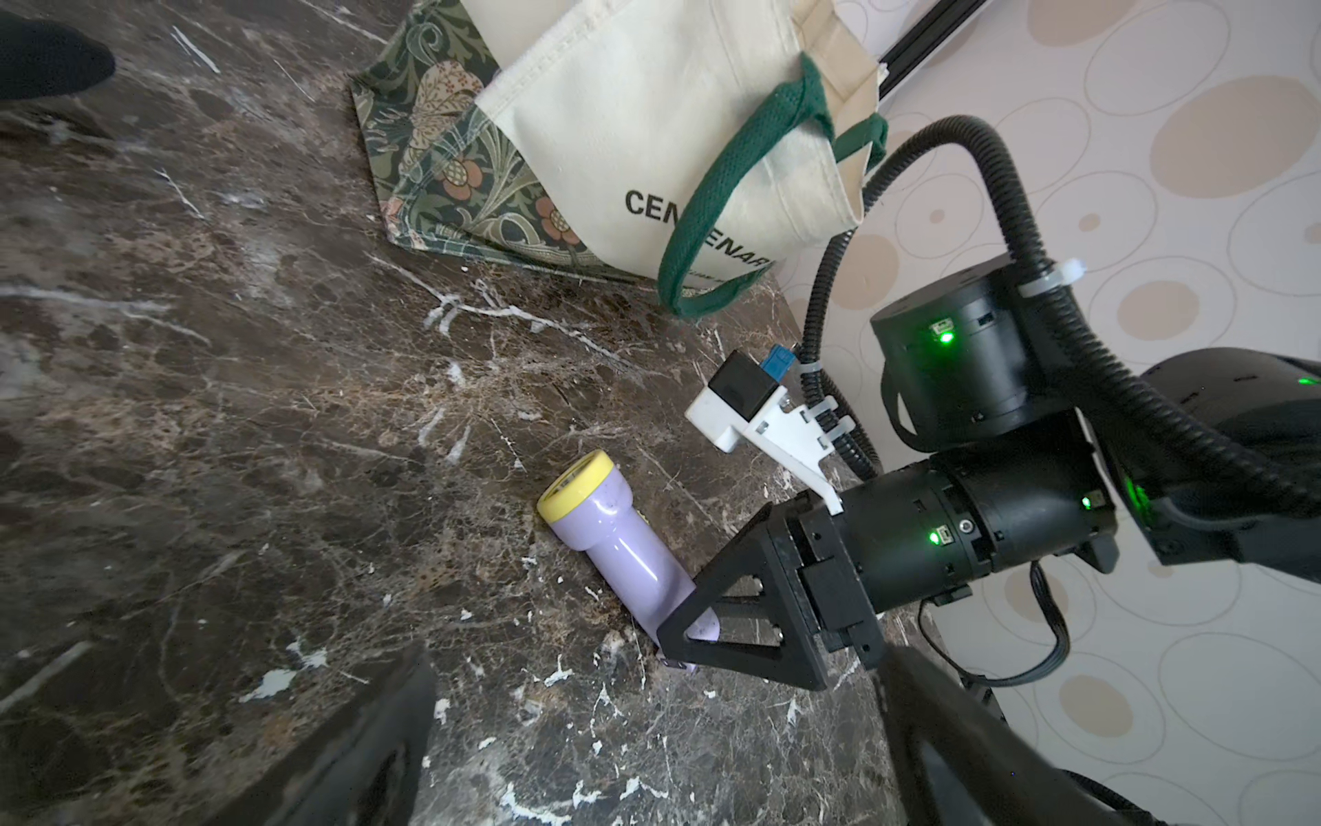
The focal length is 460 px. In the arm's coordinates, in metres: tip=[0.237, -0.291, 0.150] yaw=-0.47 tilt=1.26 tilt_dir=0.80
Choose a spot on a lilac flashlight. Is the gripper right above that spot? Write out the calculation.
Lilac flashlight: at (614, 545)
Where the gripper would land: (405, 737)
Gap right in the picture: about 0.066 m
Gap up in the picture: about 0.080 m
Picture right, in the arm's axes = (cos(yaw), sin(yaw)) = (cos(-0.47), sin(-0.47)) = (0.892, -0.453)
Picture up, in the arm's axes = (-sin(yaw), cos(yaw)) = (0.453, 0.892)
Move = gap right * picture right + gap up * picture up = 0.066 * (0.892, -0.453) + 0.080 * (0.453, 0.892) = (0.095, 0.041) m
New position = tip + move = (0.237, -0.291) + (0.095, 0.041) = (0.332, -0.250) m
Distance to move = sqrt(0.095^2 + 0.041^2) = 0.103 m
Lined up (within 0.02 m)? 0.103 >= 0.02, so no
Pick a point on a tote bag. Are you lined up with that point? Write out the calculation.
Tote bag: at (645, 108)
Where the gripper would land: (405, 737)
Gap right in the picture: about -0.014 m, ignoring height (the point only appears right of the landing spot because of the viewpoint)
Gap up in the picture: about 0.229 m
Picture right, in the arm's axes = (cos(yaw), sin(yaw)) = (cos(-0.47), sin(-0.47)) = (0.892, -0.453)
Picture up, in the arm's axes = (-sin(yaw), cos(yaw)) = (0.453, 0.892)
Move = gap right * picture right + gap up * picture up = -0.014 * (0.892, -0.453) + 0.229 * (0.453, 0.892) = (0.091, 0.211) m
New position = tip + move = (0.237, -0.291) + (0.091, 0.211) = (0.328, -0.080) m
Distance to move = sqrt(0.091^2 + 0.211^2) = 0.230 m
Lined up (within 0.02 m)? 0.230 >= 0.02, so no
